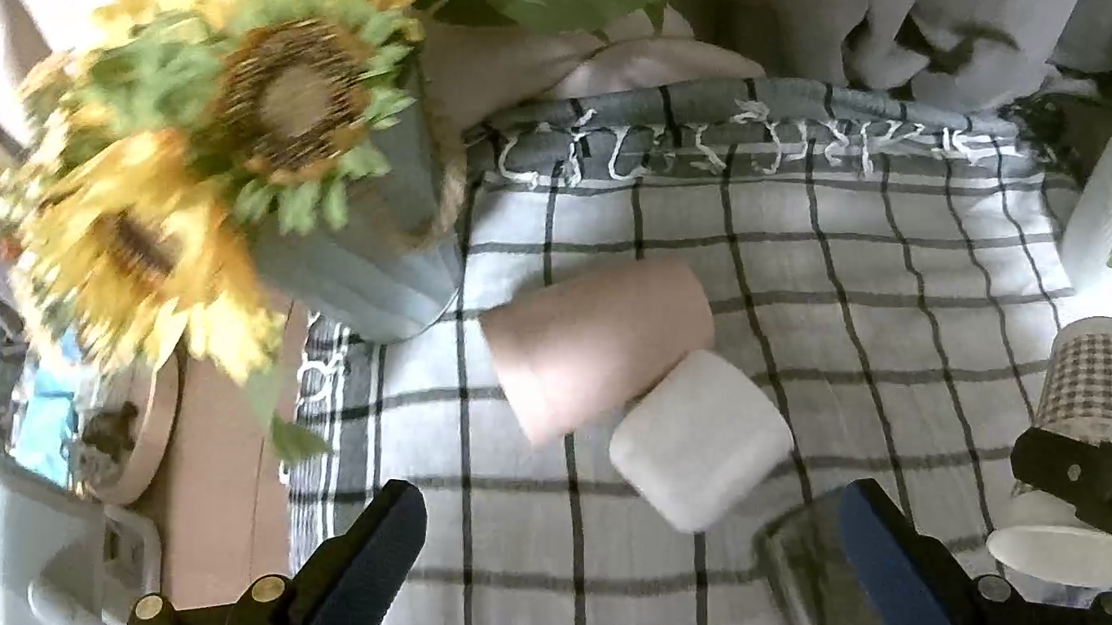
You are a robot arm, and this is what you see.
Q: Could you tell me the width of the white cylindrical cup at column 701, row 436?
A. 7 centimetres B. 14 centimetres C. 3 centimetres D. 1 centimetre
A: A. 7 centimetres
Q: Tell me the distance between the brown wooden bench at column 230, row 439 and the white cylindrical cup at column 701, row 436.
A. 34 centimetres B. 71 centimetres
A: A. 34 centimetres
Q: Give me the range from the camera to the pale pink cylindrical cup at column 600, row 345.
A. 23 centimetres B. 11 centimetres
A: A. 23 centimetres
